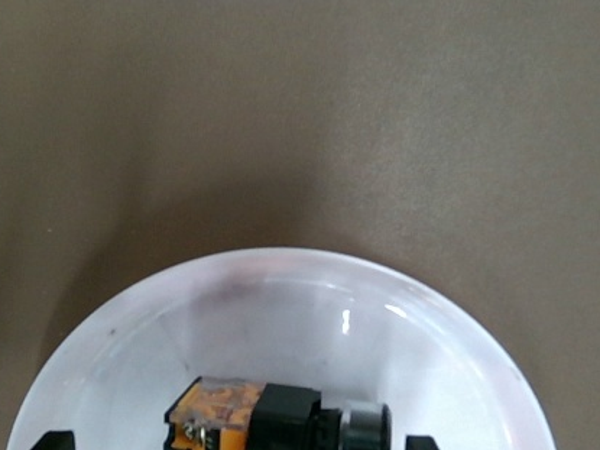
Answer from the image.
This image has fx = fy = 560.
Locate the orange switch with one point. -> (276, 449)
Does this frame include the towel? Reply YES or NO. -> NO
